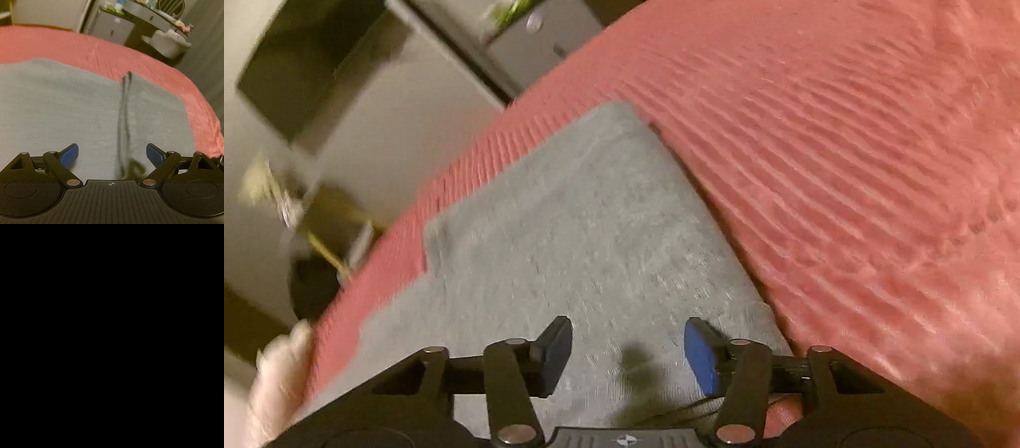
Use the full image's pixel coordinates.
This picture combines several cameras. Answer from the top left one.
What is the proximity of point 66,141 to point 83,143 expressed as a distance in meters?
0.030

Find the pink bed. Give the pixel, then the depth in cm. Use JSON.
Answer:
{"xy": [76, 45], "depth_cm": 38.6}

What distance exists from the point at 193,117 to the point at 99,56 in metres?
0.421

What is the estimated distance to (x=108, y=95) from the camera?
0.297 m

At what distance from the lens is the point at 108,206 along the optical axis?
4.5 cm

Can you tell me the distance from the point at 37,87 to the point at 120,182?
9.46 inches

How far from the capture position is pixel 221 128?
86.2cm

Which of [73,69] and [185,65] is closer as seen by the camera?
[73,69]

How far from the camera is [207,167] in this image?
6.8 centimetres

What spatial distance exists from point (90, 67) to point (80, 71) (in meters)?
0.073

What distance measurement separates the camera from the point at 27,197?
0.042 metres

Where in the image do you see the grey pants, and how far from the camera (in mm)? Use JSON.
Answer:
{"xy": [59, 107], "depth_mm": 230}

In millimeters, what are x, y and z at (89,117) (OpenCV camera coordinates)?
(-44, 11, 248)

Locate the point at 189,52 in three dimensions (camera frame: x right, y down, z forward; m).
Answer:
(0.938, -0.733, 1.257)

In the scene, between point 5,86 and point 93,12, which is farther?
point 93,12

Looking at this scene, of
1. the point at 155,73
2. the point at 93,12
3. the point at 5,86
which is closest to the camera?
the point at 5,86

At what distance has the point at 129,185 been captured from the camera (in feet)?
0.195

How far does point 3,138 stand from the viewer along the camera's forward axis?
0.492 feet

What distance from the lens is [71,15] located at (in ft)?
4.039
